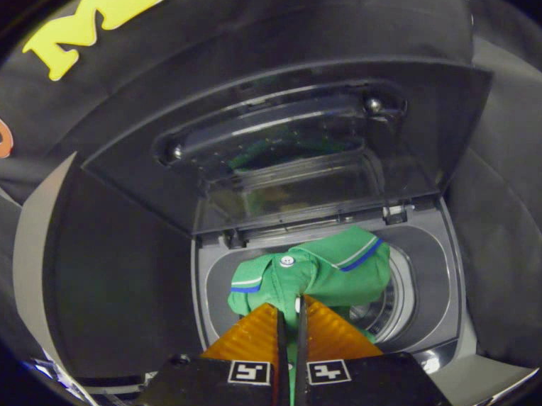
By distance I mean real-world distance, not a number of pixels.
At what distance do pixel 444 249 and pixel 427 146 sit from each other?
153 millimetres

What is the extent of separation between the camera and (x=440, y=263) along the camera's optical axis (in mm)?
219

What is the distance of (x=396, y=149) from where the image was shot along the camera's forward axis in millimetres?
186

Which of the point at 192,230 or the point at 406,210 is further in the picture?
the point at 192,230

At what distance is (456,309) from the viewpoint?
0.587 feet

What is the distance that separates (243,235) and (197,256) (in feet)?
0.277

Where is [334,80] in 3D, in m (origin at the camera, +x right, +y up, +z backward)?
(0.041, 0.097, -0.131)

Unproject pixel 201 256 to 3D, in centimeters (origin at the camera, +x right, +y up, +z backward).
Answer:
(-10.6, -9.2, -32.6)

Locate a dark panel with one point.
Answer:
[111, 277]

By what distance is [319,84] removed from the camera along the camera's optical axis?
13.5cm

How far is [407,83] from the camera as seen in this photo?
4.83 inches

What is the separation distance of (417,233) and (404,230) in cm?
1.9

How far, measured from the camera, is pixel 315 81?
132mm

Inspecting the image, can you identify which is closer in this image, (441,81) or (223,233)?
(441,81)

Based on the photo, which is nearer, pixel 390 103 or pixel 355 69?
pixel 355 69

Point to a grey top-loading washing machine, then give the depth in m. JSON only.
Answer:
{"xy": [444, 284], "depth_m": 0.204}

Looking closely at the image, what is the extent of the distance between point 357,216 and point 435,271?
0.457 ft

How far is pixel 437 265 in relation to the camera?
0.734 ft

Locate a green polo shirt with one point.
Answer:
[323,270]

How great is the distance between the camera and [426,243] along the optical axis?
0.243 meters
